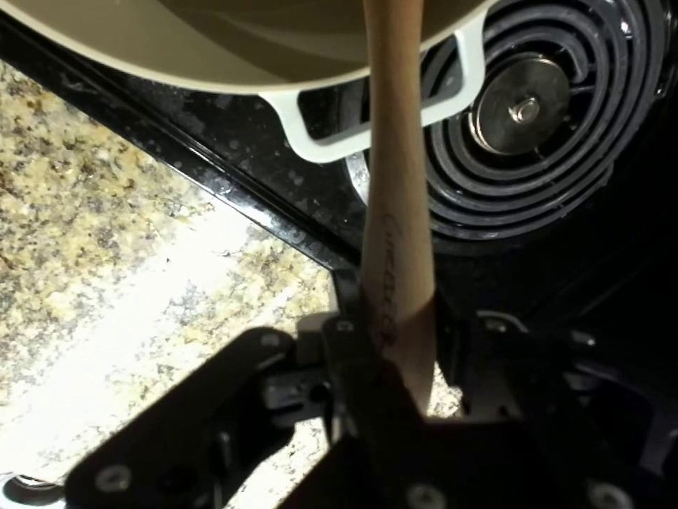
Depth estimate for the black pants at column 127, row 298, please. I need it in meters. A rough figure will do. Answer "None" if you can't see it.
None

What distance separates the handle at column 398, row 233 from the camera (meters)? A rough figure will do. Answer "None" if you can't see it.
Approximately 0.15 metres.

